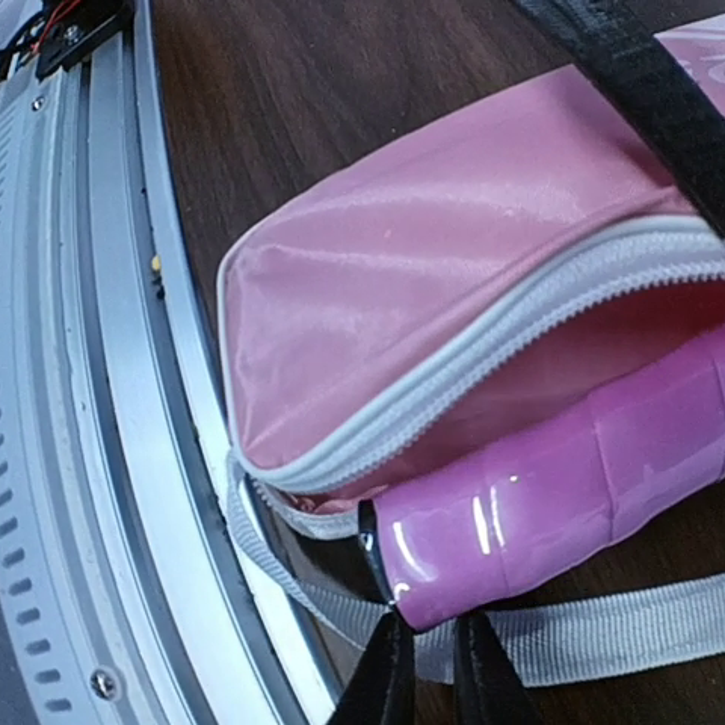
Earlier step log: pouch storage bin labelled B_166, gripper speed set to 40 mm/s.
Relative to where the hand is now, is the point located at (615, 453) left or right? Use a full sentence. -> To reach the point located at (615, 453), the hand has to go right.
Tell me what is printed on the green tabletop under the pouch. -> The surface under the pouch is not green but dark brown with a wood-grain look, and no printing is visible on it.
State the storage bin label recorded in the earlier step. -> B_166
Which way, up or down in the wrist camera picture, should the jaws move so they point straight at the point located at (615, 453)? Use a full sentence. -> In the wrist camera image, pointing straight at the point located at (615, 453) requires the gripper to move up.
The white strap located at (660, 612), left or right of the fingertips, and how much? No need to be exact. Use a full sentence. -> The left/right gap between the gripper fingers and the white strap located at (660, 612) measures 0.05 meters to the right.
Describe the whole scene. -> A pink pouch with a white zip lies open on a dark wood-grain surface, with a glossy purple cylindrical object at its opening. A pale ribbed strap runs along the bottom and a black strap crosses the top right corner. A grooved metal rail curves down the left side, and dark gripper tips show at the bottom edge.
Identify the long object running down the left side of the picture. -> It is a curved, silver-coloured metal rail or frame with grooves along it.
